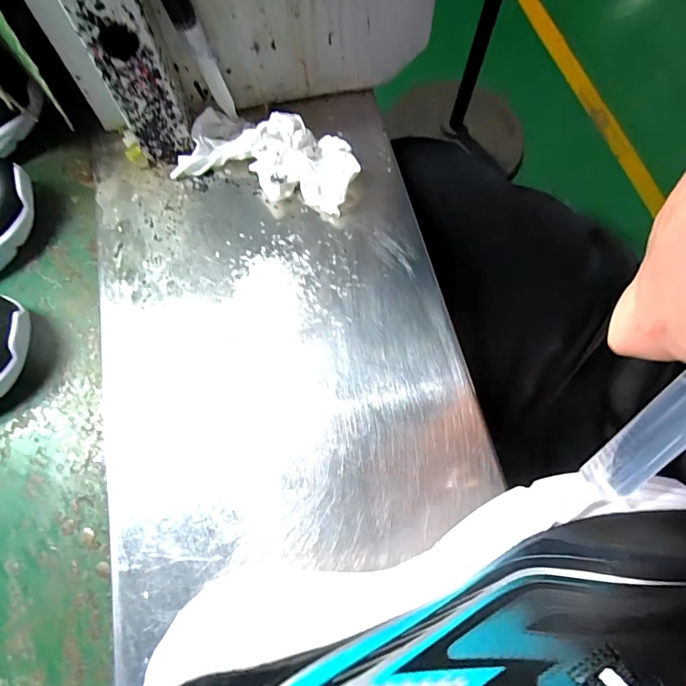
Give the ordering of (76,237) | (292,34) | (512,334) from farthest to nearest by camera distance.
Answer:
(512,334)
(76,237)
(292,34)

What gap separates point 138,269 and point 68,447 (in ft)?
0.43

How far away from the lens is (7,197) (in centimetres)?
31.8

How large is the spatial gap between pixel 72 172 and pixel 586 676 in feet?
1.49

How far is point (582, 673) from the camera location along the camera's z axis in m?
0.13

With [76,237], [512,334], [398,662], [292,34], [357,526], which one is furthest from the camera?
[512,334]

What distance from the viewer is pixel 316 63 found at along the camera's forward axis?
1.108 ft

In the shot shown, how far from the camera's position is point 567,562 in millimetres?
160

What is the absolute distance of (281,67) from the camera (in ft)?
1.10

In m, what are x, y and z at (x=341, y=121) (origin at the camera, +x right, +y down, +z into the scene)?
(-0.001, -0.181, 0.358)

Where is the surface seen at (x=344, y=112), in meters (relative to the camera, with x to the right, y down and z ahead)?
(0.001, -0.191, 0.362)

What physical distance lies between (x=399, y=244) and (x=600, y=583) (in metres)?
0.24

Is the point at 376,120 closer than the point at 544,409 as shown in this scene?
Yes

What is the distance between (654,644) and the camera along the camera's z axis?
14.1 centimetres

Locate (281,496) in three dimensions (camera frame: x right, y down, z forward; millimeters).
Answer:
(-37, 92, 261)

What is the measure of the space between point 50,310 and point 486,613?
0.34 metres

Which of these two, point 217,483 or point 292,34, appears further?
point 292,34

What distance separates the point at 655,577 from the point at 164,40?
1.292 ft

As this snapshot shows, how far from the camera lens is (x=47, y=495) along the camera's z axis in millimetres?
288

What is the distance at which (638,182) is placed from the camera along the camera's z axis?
1243 mm

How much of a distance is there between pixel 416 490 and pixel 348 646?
0.11 metres

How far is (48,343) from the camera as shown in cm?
32.0

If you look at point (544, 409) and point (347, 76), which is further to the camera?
point (544, 409)
